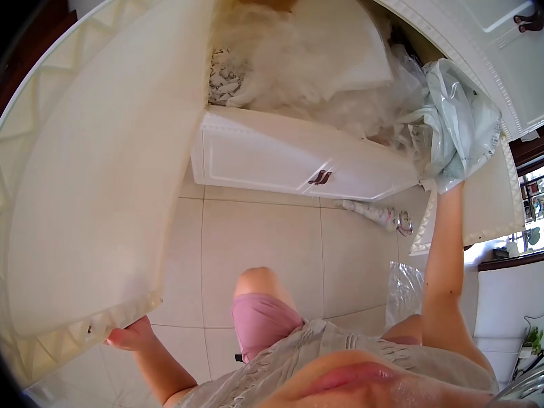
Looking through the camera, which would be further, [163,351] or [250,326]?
[250,326]

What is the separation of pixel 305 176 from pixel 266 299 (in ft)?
1.42

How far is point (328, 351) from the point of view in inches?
11.79

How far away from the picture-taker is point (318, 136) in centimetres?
49.2

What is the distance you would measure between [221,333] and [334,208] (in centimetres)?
71.9

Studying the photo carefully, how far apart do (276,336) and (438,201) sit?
0.46m

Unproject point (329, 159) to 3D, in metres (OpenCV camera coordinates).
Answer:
(0.171, -0.134, 0.603)

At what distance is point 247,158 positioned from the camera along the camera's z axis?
609mm

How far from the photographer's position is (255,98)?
407 millimetres

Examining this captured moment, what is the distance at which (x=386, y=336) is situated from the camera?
54.2cm

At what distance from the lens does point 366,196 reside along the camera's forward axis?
89.5 cm

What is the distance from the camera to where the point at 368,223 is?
96.3 centimetres

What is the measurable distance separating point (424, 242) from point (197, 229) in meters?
0.74

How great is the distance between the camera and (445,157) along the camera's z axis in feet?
0.95

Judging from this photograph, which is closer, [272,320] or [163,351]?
[163,351]

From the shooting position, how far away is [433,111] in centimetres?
27.7

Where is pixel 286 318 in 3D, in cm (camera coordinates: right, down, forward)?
(2.8, 26.2, 42.7)

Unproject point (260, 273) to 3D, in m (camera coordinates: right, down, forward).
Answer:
(-0.028, 0.162, 0.467)

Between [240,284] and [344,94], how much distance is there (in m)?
0.48

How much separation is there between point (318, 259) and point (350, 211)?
0.27 m
